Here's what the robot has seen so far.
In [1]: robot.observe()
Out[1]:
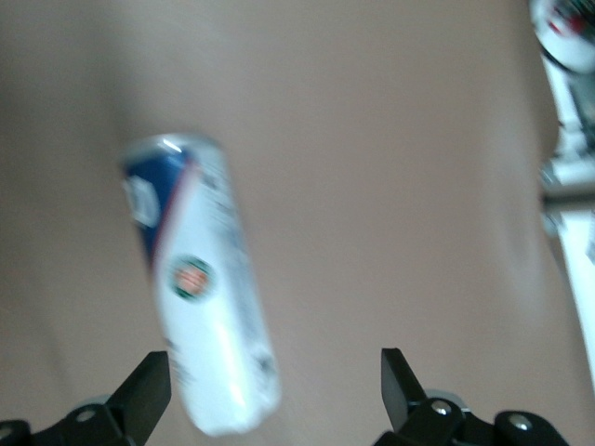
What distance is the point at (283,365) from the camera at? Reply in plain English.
Estimated at 33.6 centimetres.

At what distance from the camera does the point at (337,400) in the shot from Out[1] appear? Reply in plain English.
I'd estimate 35.1 centimetres.

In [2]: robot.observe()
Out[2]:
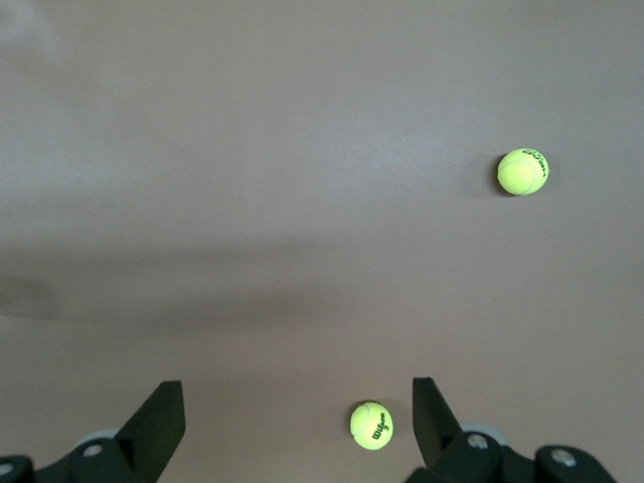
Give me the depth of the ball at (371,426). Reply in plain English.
About 60.1 centimetres.

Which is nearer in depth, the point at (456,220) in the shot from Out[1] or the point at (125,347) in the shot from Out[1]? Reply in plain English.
It looks like the point at (125,347) in the shot from Out[1] is nearer.

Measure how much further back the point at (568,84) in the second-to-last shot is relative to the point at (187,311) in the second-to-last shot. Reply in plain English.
Estimated 16.1 centimetres.

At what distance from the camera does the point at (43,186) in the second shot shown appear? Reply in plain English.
Roughly 61.1 centimetres.

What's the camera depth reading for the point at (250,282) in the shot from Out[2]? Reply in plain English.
The point at (250,282) in the shot from Out[2] sits about 62.5 centimetres away.

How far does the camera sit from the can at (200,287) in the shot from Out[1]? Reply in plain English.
It's 26.3 centimetres away.

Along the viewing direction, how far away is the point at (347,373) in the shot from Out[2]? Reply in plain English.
64.3 centimetres, roughly.

